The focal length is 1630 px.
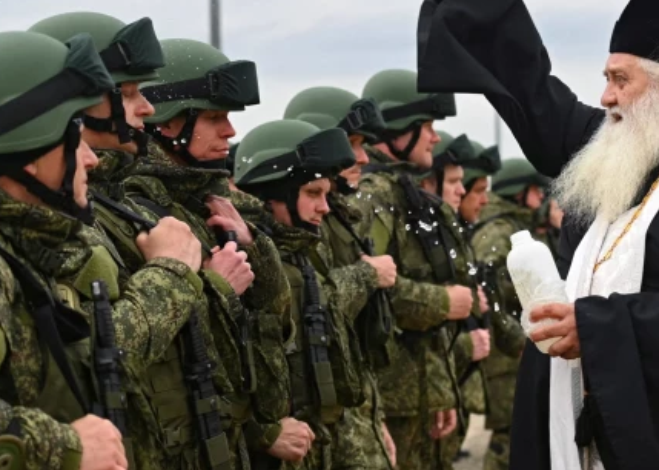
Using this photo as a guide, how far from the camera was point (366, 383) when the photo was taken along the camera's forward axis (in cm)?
703

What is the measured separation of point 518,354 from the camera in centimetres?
1156

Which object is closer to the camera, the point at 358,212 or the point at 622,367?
the point at 622,367

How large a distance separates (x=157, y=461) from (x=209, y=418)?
2.11ft

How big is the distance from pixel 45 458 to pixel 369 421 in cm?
357

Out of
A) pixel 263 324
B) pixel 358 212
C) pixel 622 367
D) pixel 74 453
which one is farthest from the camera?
pixel 358 212

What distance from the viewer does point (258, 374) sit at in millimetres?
5803

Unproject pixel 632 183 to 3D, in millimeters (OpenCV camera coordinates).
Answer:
(978, -166, 5295)

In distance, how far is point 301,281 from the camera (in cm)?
644

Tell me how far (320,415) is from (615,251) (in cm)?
176

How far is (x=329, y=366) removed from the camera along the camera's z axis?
640 cm

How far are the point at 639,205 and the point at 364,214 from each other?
10.1 ft

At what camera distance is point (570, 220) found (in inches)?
222

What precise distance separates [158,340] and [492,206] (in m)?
8.55

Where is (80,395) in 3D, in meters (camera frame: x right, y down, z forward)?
(-0.59, 0.38, 3.87)

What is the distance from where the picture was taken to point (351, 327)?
677 cm

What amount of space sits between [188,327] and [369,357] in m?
2.76

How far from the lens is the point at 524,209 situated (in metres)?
12.7

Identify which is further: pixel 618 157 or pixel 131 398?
pixel 618 157

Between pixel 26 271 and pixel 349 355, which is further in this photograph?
pixel 349 355

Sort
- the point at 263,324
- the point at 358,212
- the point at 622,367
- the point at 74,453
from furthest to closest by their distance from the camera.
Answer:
1. the point at 358,212
2. the point at 263,324
3. the point at 622,367
4. the point at 74,453

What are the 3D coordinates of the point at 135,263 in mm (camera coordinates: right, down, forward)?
(-582, 85, 4909)

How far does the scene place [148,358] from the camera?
14.3 ft
